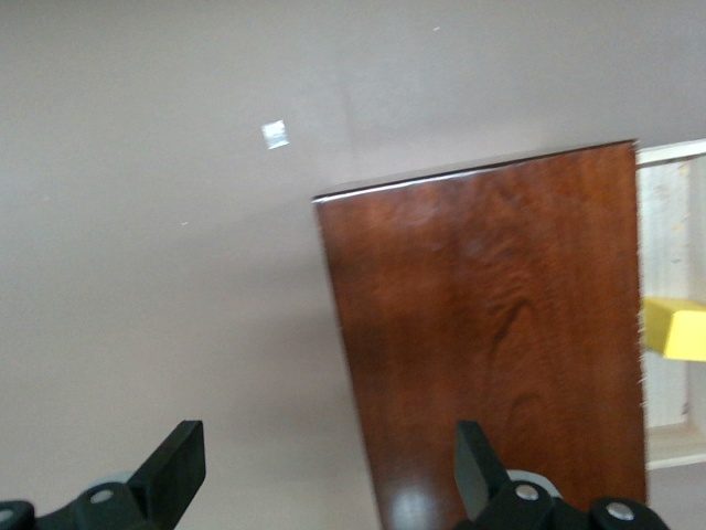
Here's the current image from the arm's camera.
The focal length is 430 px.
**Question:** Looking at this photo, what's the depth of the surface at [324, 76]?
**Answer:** ~51.5 cm.

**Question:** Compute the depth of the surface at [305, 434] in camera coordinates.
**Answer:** ~62.5 cm.

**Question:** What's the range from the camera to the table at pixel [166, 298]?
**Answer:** ~58.3 cm.

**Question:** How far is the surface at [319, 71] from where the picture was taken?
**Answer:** ~51.4 cm.

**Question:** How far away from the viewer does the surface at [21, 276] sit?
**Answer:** ~58.0 cm.

